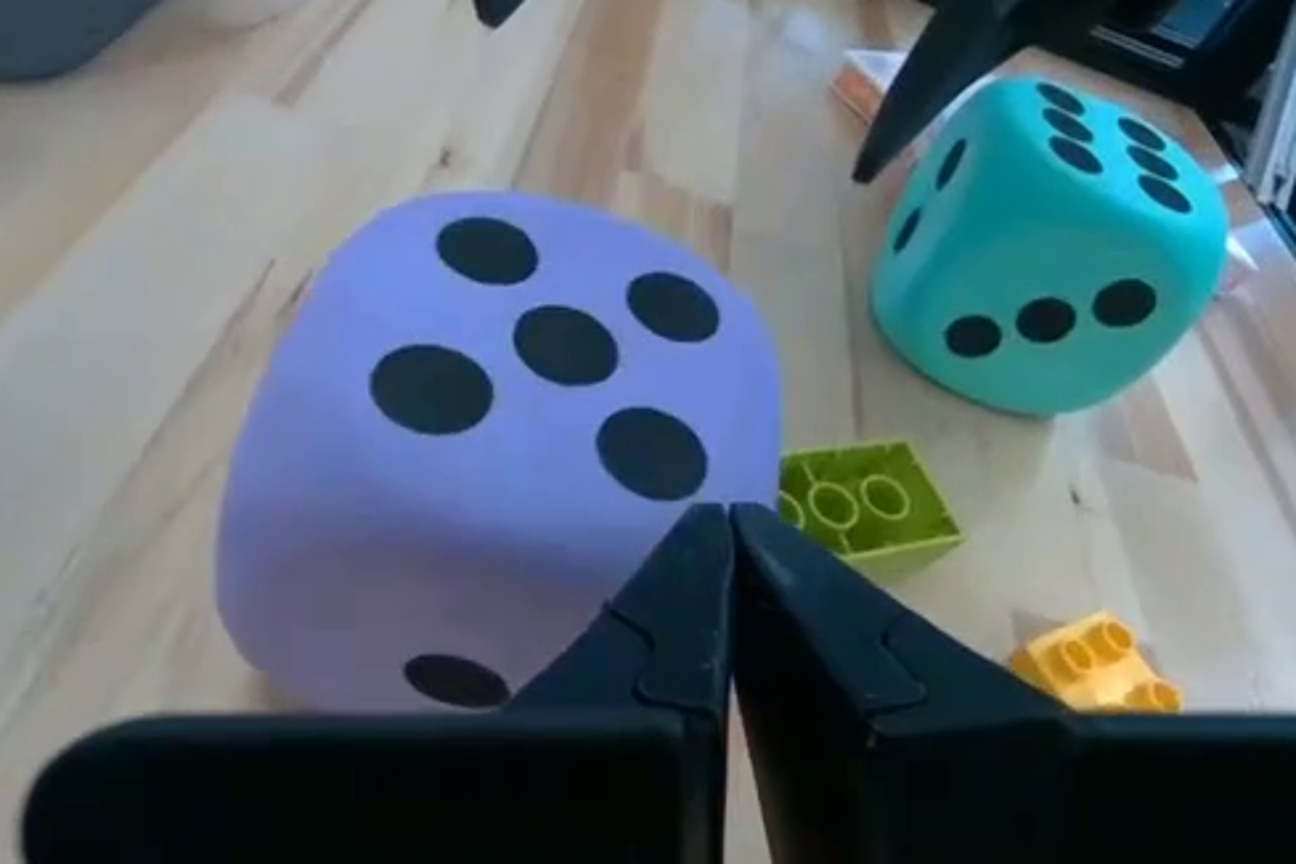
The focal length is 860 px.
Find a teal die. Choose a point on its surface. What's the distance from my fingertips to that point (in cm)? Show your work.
Where the fingertips would meet: at (737, 544), depth ≈ 11.0 cm
Teal die: at (1050, 266), depth ≈ 24.6 cm
Ahead = object depth - fingertip depth = 24.6 - 11.0 = 13.6 cm
Right of the fingertips ≈ 10.3 cm
Down from the fingertips ≈ -5.6 cm
Straight-line distance = √(ahead² + right² + down²) = √(13.6² + 10.3² + (-5.6)²) = 18.0 cm
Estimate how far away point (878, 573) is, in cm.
21.5
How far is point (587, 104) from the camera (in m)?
0.338
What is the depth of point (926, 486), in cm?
22.3
